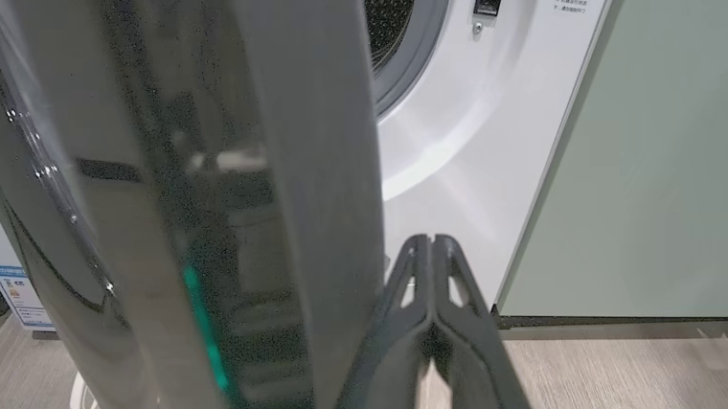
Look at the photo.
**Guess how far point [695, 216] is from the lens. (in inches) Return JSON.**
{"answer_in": 19.8}

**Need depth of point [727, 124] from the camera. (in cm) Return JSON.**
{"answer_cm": 42.0}

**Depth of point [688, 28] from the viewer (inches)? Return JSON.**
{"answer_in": 14.1}

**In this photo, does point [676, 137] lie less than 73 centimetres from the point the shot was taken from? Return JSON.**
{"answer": true}

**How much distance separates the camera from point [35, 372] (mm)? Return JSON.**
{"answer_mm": 633}

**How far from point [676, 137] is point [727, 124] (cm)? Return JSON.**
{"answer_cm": 5.4}

